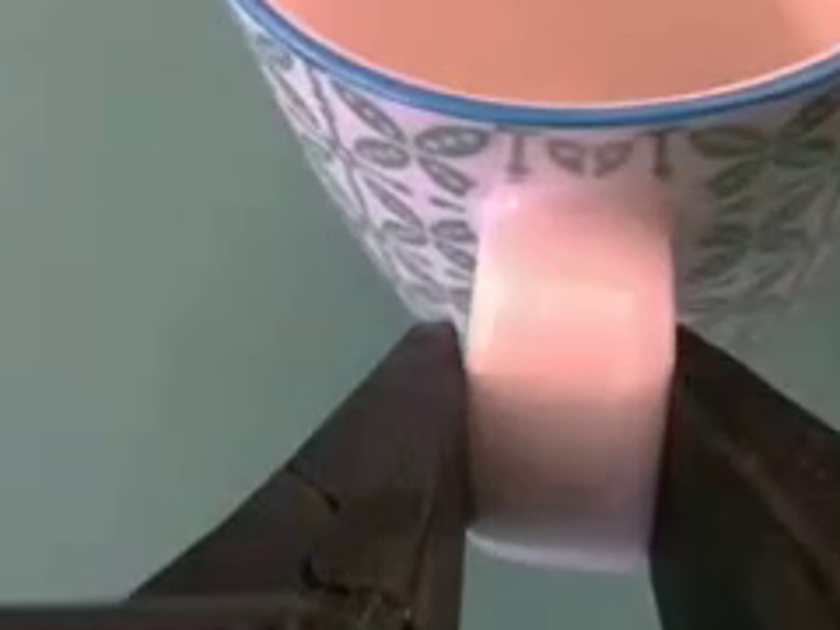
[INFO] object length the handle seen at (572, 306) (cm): 3.3
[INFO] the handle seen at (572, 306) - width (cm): 1.6
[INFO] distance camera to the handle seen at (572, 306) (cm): 9.5
